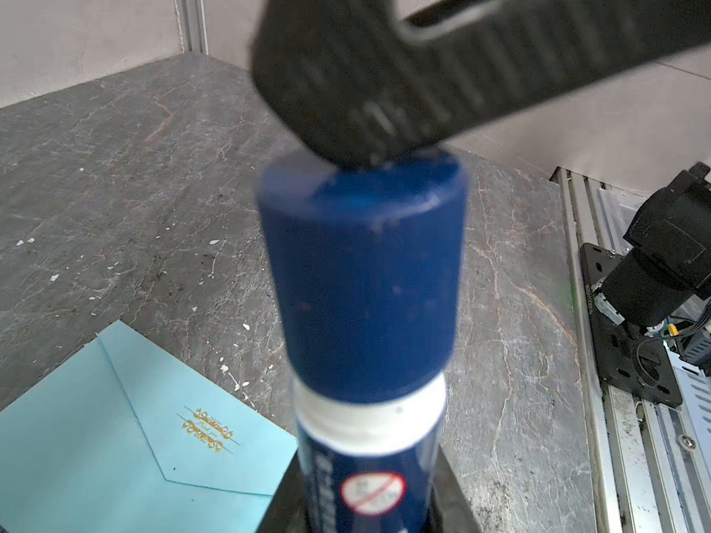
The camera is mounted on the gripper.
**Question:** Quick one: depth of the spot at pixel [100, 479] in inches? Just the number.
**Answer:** 8.2

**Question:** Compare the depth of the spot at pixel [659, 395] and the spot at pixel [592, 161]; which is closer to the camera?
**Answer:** spot at pixel [659, 395]

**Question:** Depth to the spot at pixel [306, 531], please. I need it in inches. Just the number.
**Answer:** 2.8

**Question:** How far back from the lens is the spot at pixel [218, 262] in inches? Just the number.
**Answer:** 13.2

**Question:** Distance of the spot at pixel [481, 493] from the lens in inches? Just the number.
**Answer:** 9.2

